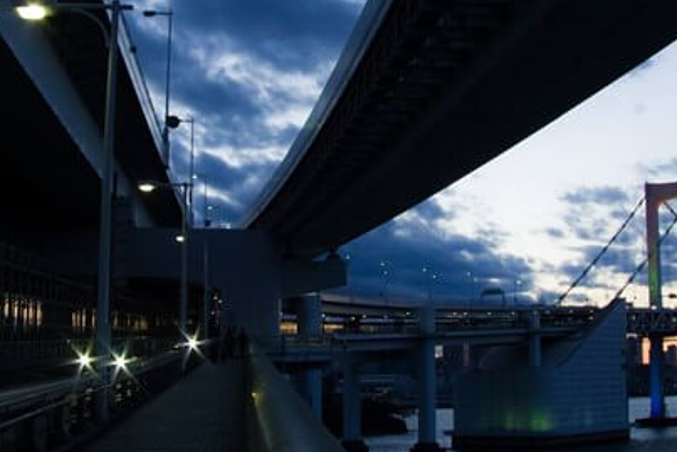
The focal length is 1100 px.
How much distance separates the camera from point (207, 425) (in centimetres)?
1666

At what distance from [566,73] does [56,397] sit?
49.1ft

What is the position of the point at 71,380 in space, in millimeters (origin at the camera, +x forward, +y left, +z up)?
(13544, 3242, -1866)

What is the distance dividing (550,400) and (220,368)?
44750 millimetres

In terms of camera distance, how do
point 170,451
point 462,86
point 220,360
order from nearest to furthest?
point 170,451 → point 462,86 → point 220,360

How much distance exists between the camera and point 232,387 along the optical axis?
2665cm

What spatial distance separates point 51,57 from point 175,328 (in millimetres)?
54878

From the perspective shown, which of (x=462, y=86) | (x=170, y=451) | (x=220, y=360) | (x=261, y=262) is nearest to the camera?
(x=170, y=451)

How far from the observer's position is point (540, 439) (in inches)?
3085

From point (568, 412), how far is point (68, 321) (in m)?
40.8

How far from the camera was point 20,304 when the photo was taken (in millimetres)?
39825

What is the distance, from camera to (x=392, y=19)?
84.6 ft

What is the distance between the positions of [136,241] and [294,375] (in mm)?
23560

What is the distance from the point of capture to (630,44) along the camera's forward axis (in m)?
22.1

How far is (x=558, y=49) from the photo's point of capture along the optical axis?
22318mm

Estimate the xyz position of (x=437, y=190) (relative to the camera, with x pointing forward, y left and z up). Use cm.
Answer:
(4444, -400, 144)

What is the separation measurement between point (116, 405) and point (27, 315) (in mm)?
21807

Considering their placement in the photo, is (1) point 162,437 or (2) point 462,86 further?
(2) point 462,86

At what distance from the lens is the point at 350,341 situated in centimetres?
7741

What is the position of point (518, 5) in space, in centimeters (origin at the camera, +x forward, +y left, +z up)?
(2127, -351, 430)

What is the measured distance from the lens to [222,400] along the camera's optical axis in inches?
870

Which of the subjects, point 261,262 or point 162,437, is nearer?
point 162,437
